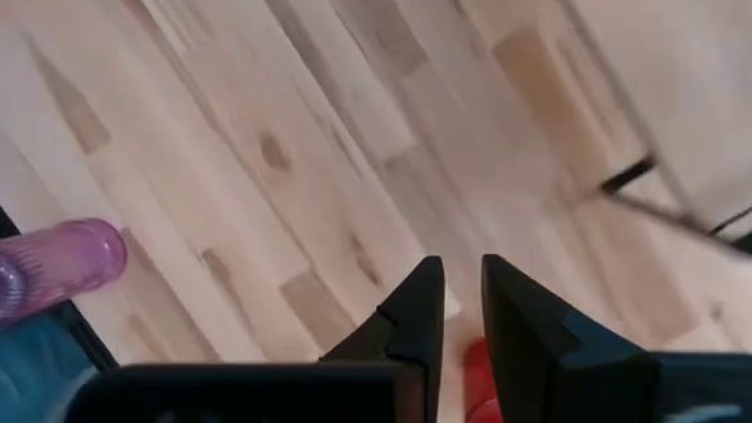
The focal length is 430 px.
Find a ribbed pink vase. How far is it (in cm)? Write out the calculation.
Location: (59, 261)
Edges: (43, 229), (63, 300)
Size in pixels = sqrt((63 - 43)^2 + (300 - 229)^2) = 74 px
True size: about 6.1 cm
Distance = focal length * true size / size in pixels = 430 * 6.1 / 74 = 35.4 cm
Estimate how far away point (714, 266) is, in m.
0.347
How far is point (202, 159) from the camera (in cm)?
36.9
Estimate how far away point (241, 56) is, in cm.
35.2
